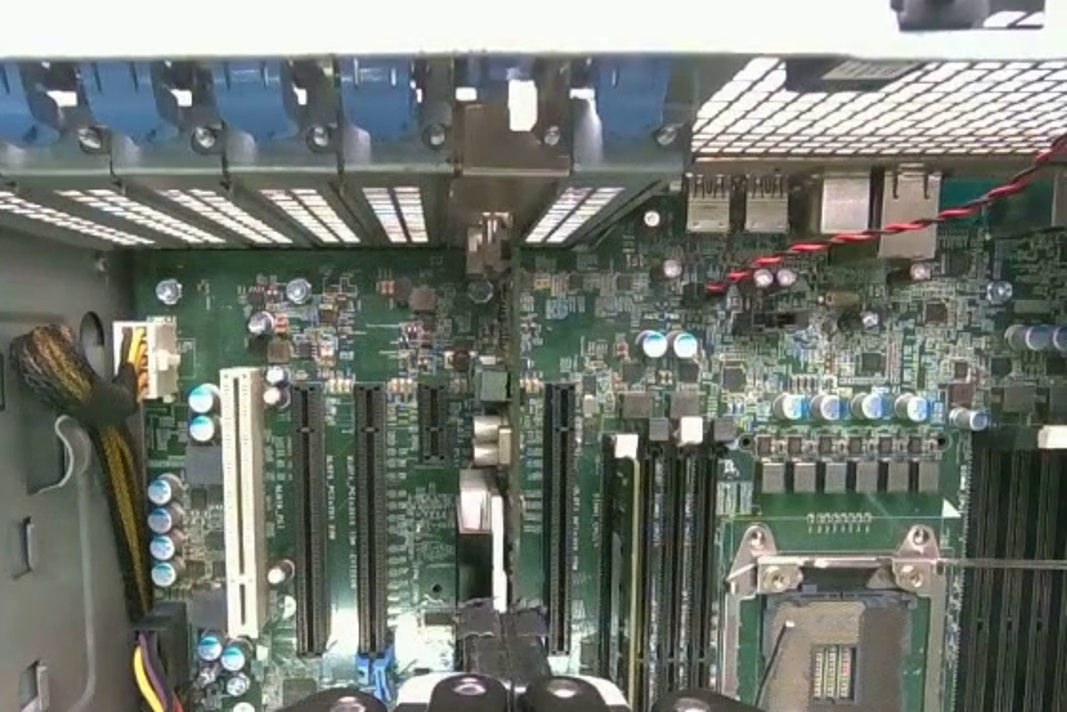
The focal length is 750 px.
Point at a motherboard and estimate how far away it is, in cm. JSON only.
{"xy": [663, 441], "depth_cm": 23.0}
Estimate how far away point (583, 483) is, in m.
0.247
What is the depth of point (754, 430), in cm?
24.6
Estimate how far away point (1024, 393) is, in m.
0.245
